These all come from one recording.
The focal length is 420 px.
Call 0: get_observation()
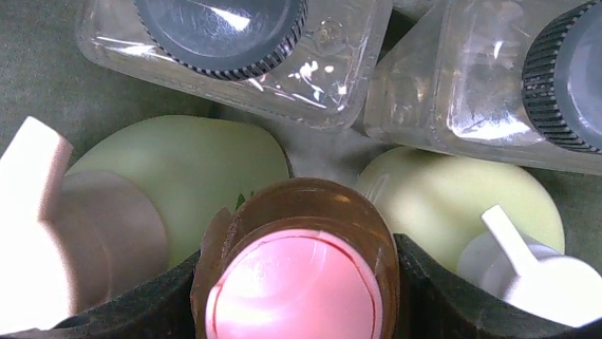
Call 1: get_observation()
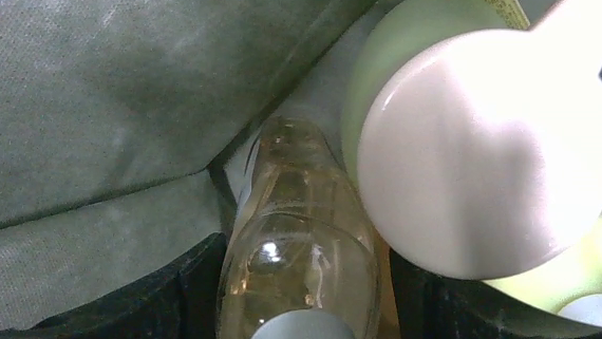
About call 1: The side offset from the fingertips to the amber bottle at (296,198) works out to 4 mm left.
